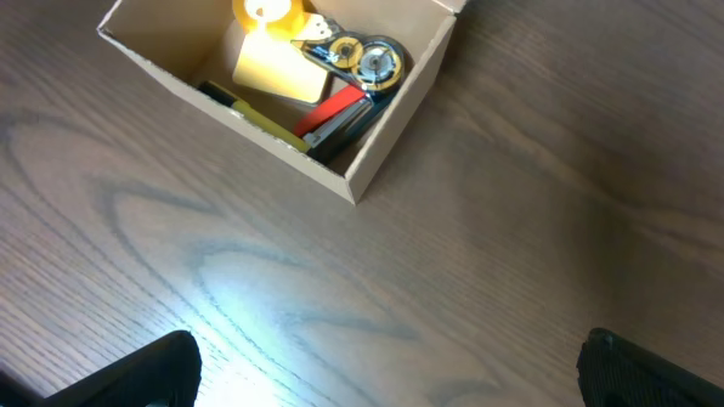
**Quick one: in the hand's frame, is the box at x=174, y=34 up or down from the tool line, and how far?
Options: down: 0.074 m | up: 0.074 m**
up: 0.074 m

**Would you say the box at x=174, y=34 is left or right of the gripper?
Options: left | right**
left

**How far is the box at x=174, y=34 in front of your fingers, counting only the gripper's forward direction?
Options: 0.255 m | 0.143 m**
0.255 m

